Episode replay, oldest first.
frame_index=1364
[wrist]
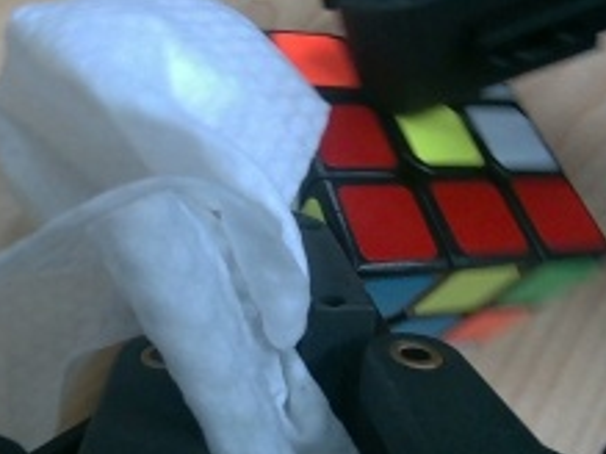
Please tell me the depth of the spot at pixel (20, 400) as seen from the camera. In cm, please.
9.0cm.
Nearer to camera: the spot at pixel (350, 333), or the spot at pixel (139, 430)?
The spot at pixel (139, 430).
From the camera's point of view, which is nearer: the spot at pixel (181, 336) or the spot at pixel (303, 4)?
The spot at pixel (181, 336).
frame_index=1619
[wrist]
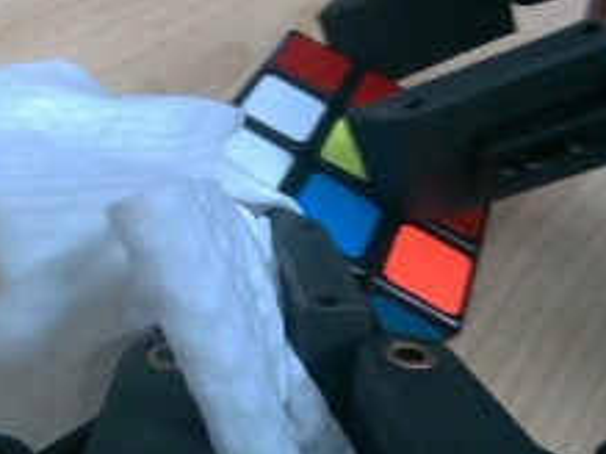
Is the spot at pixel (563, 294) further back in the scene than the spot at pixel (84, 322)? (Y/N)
Y.
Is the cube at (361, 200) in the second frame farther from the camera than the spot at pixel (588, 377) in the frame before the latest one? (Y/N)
N.
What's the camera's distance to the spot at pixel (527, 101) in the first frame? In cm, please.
24.7cm.
